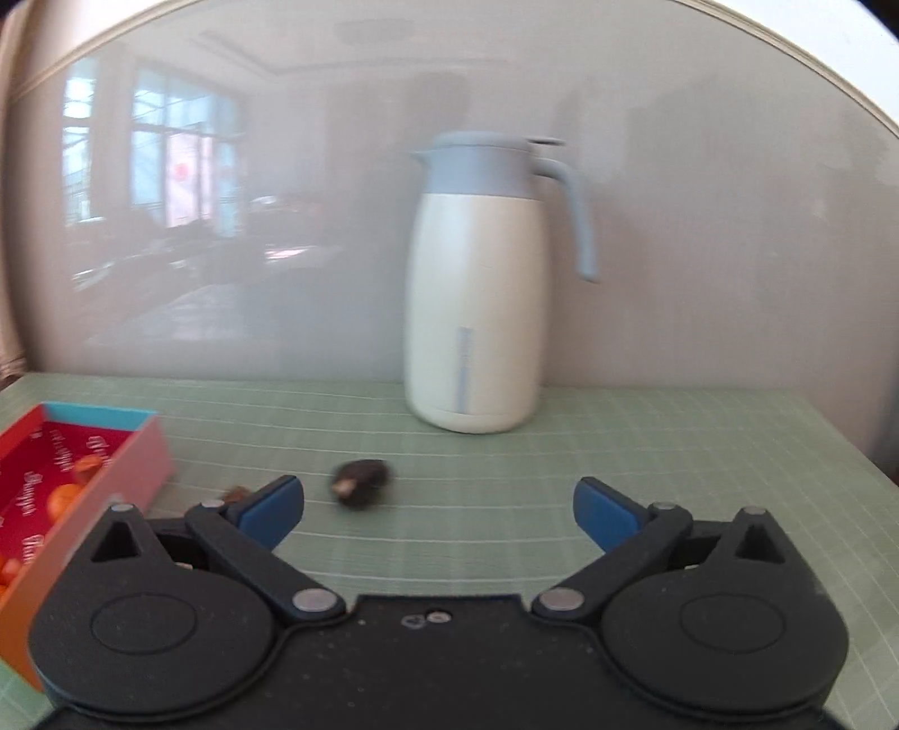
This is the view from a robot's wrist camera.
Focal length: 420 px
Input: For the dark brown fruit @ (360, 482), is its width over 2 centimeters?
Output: yes
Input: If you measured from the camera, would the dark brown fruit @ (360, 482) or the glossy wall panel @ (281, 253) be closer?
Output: The dark brown fruit is in front.
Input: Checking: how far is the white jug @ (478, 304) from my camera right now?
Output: Maybe 32.0 centimeters.
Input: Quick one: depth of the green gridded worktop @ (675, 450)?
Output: Estimated at 34.0 centimeters.
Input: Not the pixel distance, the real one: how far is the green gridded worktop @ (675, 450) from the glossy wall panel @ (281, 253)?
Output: It's about 45.2 centimeters.
